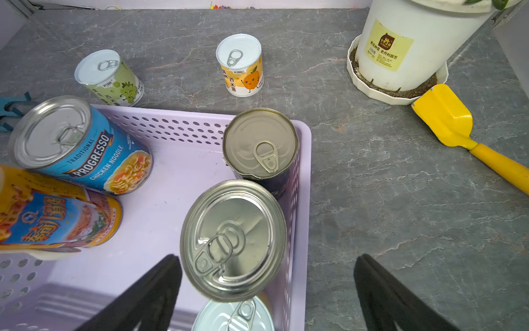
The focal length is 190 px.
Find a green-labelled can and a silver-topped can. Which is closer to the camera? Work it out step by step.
Green-labelled can: at (103, 72), depth ~ 30.3 cm
Silver-topped can: at (234, 229), depth ~ 15.3 cm
Comparison: 15.3 < 30.3
Closer: silver-topped can
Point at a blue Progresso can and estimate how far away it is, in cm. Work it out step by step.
Location: (67, 143)
Opposite edges: (72, 181), (94, 108)
Size in pixels = sqrt((94 - 72)**2 + (181 - 108)**2) = 76 px
Real size ~ 8.2 cm
Depth = focal length * real size / size in pixels = 190 * 8.2 / 76 = 20.5 cm
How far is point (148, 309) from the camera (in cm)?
7.6
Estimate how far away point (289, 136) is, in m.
0.18
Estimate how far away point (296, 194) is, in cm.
19.7
